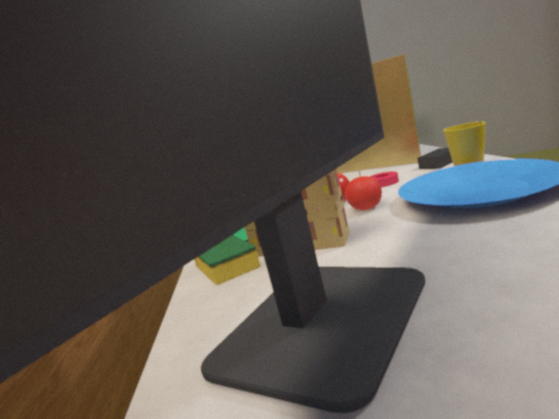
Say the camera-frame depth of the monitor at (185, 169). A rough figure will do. 26 cm
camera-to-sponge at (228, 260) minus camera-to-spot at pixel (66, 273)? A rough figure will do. 38 cm
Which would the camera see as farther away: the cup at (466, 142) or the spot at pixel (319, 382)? The cup at (466, 142)
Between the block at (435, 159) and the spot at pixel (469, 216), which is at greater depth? The block at (435, 159)
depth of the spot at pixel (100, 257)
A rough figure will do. 21 cm
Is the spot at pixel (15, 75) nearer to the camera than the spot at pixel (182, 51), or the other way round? The spot at pixel (15, 75)
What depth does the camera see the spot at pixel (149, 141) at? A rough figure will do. 24 cm
